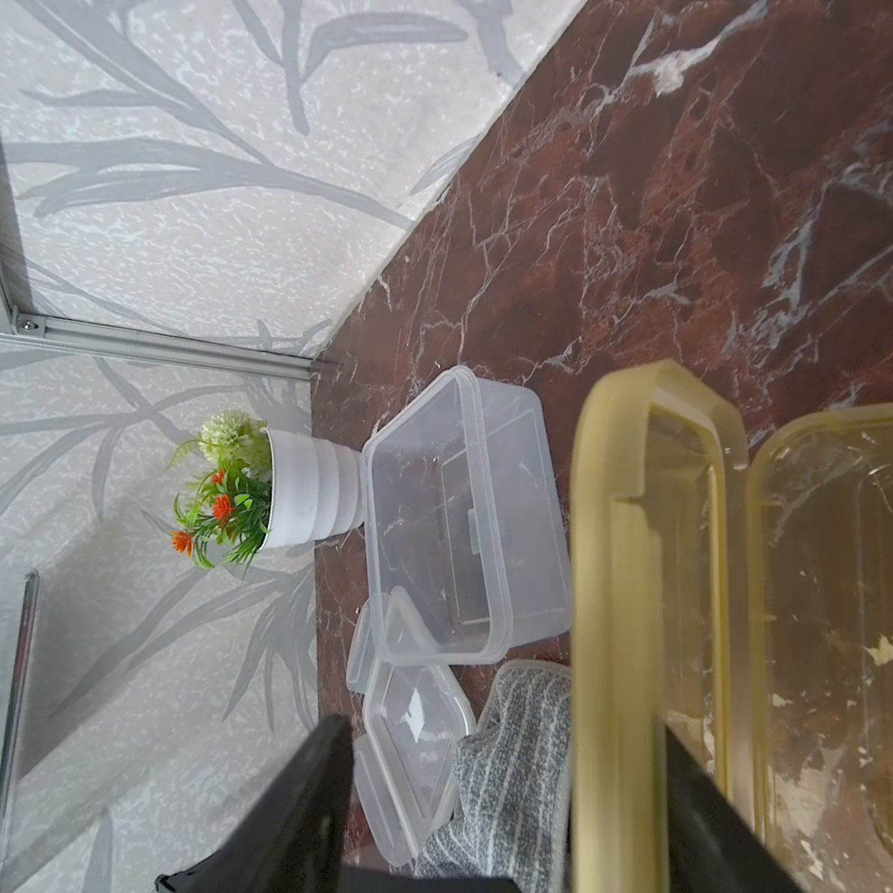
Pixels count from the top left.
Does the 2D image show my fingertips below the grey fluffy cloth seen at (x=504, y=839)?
no
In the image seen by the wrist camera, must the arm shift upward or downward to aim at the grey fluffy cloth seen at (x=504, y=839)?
down
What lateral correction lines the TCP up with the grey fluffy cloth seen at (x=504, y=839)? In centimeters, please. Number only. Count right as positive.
0.9
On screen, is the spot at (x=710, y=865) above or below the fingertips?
below
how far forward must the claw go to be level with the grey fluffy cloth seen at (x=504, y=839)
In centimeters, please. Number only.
8.7
